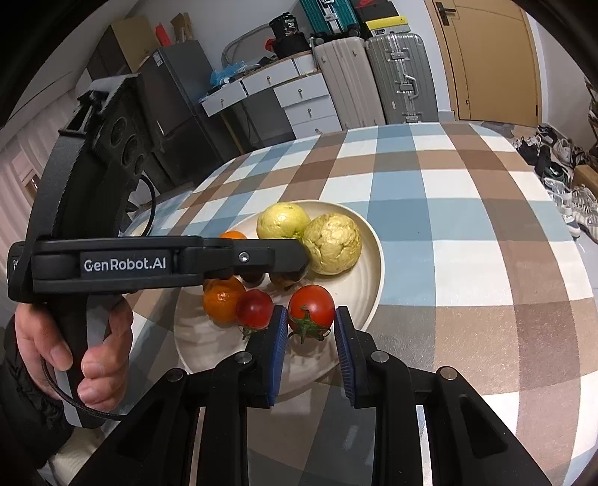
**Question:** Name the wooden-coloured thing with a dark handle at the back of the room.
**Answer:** It is a door.

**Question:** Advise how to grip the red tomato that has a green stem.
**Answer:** Gently, without squeezing it.

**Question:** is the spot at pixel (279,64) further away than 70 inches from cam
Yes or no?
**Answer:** no

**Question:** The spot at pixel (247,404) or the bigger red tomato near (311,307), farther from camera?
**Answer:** the bigger red tomato near (311,307)

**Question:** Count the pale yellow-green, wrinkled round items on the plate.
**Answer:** There are two of them.

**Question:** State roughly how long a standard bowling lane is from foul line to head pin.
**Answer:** About 18 metres (60 feet).

